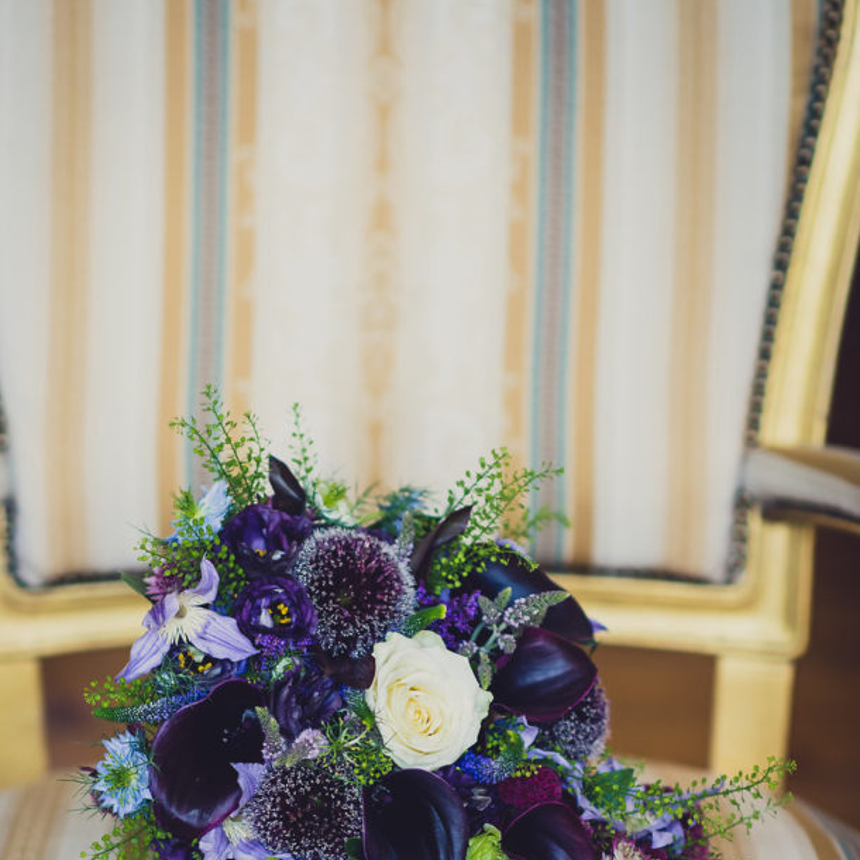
Question: How much distance lies between the white rose at pixel column 425, row 699 and the floral arrangement at pixel column 423, row 759, point to point? (Unit: mm)
Answer: 29 millimetres

Question: please estimate depth for the spot at pixel column 526, row 797
(1) 925 millimetres
(2) 1821 millimetres
(3) 470 millimetres
Answer: (1) 925 millimetres

Question: Is the spot at pixel column 508, row 633 farther from the camera than the spot at pixel column 544, row 426, or is it the other way around?
(1) the spot at pixel column 544, row 426
(2) the spot at pixel column 508, row 633
Answer: (1) the spot at pixel column 544, row 426

Question: Estimate depth: the white rose at pixel column 425, row 699.
(1) 2050 millimetres
(2) 1352 millimetres
(3) 891 millimetres
Answer: (3) 891 millimetres

Question: distance from camera to the floral arrangement at pixel column 423, row 759?
(1) 1568 millimetres
(2) 898 millimetres
Answer: (2) 898 millimetres

Question: How far back from the lens is the spot at pixel column 175, row 611?
(1) 926 millimetres
(2) 448 millimetres
Answer: (1) 926 millimetres

Question: Distance from the spot at pixel column 526, row 797 to the spot at pixel column 508, row 633?
(1) 83 millimetres
(2) 47 millimetres
Answer: (1) 83 millimetres

